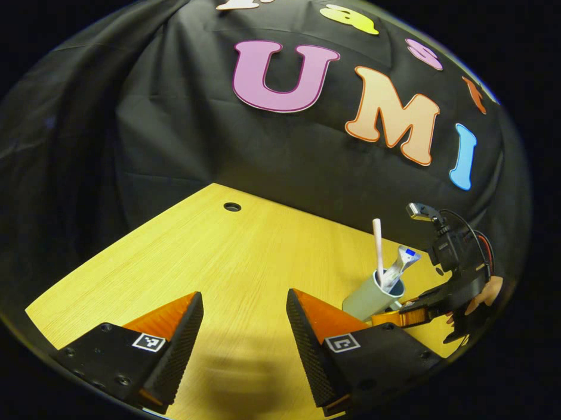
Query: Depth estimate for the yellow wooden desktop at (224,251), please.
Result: Approximately 0.376 m
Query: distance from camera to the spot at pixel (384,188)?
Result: Approximately 0.600 m
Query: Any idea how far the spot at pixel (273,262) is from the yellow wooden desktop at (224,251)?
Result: Approximately 0.110 m
